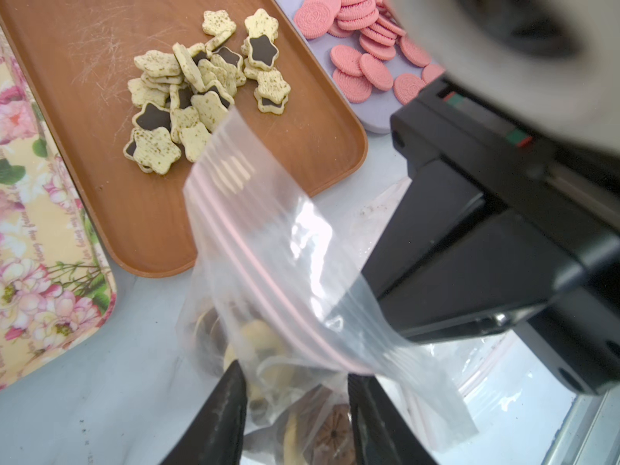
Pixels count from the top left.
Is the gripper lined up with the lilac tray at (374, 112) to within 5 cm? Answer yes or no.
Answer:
no
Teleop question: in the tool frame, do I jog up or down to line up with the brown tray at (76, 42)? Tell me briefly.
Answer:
It's up.
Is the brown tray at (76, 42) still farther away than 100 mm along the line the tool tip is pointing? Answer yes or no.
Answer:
yes
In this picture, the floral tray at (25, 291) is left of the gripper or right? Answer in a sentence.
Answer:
To reach the floral tray at (25, 291), the hand has to go left.
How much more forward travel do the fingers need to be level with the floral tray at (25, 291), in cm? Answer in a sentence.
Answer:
Along where the gripper points, the separation between its tips and the floral tray at (25, 291) is 6.4 cm.
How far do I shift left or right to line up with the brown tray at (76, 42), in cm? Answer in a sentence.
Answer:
Taken left-right from the claw, the brown tray at (76, 42) is located 18.5 cm to the left.
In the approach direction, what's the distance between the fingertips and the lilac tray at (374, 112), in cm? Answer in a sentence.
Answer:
The remaining forward travel before the fingers are even with the lilac tray at (374, 112) is 22.1 cm.
